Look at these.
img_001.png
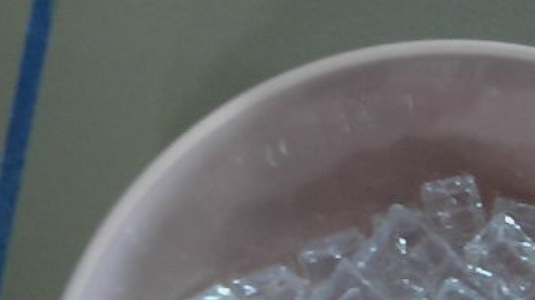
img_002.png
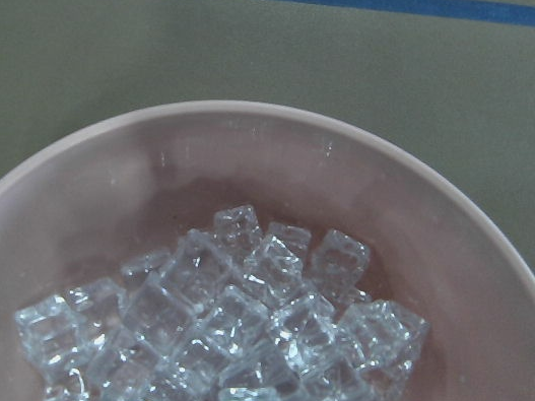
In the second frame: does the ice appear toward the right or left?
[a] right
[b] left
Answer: b
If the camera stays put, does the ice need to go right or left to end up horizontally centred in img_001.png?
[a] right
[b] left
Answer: b
